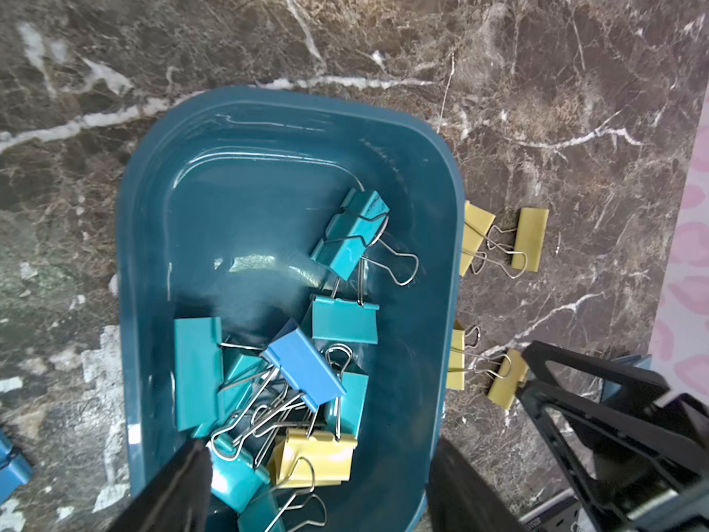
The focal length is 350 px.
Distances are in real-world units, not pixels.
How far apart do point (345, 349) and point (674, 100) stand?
0.464 meters

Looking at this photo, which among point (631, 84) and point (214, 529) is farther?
point (631, 84)

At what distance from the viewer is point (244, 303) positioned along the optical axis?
0.667 ft

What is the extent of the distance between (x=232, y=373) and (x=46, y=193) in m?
0.122

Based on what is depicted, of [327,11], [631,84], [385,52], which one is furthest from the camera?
[631,84]

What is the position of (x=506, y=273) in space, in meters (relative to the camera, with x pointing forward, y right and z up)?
(0.330, 0.135, -0.006)

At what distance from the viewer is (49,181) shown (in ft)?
0.475

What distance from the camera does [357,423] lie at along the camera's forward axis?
0.242 metres

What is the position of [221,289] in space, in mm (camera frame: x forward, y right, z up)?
(194, -78, -13)

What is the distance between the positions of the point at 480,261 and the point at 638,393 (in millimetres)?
129

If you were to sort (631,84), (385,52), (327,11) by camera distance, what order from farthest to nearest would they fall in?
(631,84)
(385,52)
(327,11)

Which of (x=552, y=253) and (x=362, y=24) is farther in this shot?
(x=552, y=253)

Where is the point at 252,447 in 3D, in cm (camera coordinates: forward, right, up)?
(21.2, -6.5, -10.6)

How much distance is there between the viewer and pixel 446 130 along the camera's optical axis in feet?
0.860

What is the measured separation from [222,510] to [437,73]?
307mm

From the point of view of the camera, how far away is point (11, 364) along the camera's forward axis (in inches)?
5.91

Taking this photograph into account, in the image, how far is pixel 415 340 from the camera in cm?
22.3

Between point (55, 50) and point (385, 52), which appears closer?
point (55, 50)

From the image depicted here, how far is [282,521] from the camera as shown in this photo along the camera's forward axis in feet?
0.739

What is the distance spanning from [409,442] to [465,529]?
161 mm

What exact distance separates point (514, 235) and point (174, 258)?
0.282m

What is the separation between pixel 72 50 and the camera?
140 mm

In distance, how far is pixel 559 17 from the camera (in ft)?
0.986
